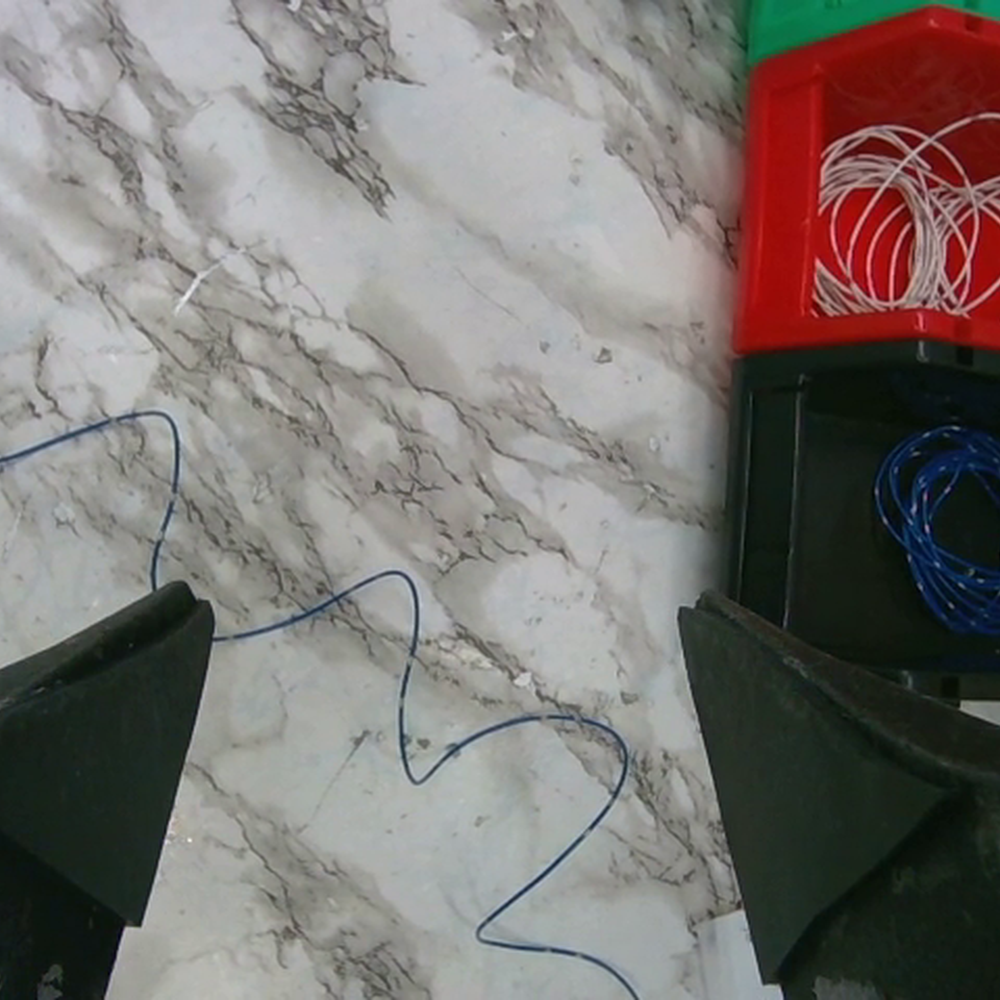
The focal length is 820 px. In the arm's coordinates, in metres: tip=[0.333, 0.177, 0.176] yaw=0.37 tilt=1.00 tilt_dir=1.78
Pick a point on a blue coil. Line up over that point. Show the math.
Blue coil: pixel (978, 598)
Where the gripper would land: (362, 606)
Error right in the image ≈ 0.260 m
Error up in the image ≈ -0.001 m
Image right, in the arm's axes = (cos(yaw), sin(yaw)) = (cos(0.37), sin(0.37)) = (0.932, 0.362)
Image up, in the arm's axes = (-sin(yaw), cos(yaw)) = (-0.362, 0.932)
Move = error right · image right + error up · image up = 0.260 · (0.932, 0.362) + (-0.001) · (-0.362, 0.932) = (0.243, 0.093) m
New position = tip + move = (0.333, 0.177) + (0.243, 0.093) = (0.576, 0.270) m
Length of the move = √(0.243² + 0.093²) = 0.260 m
Lined up before moving (within 0.02 m)? 0.260 ≥ 0.02, so no
